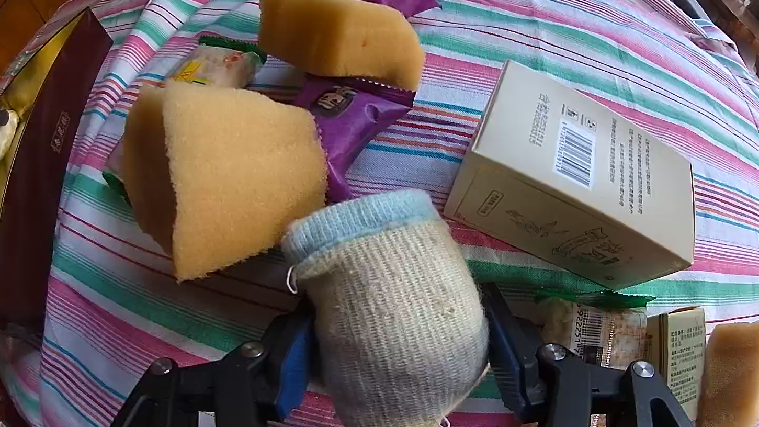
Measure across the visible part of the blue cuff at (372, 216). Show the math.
Physical span ≈ 4.8 cm
Endpoints: (281, 244), (430, 199)
Span in pixels = sqrt((430 - 281)^2 + (244 - 199)^2) = 156 px
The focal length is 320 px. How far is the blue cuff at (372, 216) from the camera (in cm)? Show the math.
Depth = focal length * physical span / span in pixels = 320 * 4.8 / 156 = 9.8 cm
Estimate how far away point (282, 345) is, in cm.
7.6
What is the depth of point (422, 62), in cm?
14.5
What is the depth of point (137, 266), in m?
0.116
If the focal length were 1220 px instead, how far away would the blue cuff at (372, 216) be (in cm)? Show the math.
Depth = focal length * physical span / span in pixels = 1220 * 4.8 / 156 = 37.5 cm
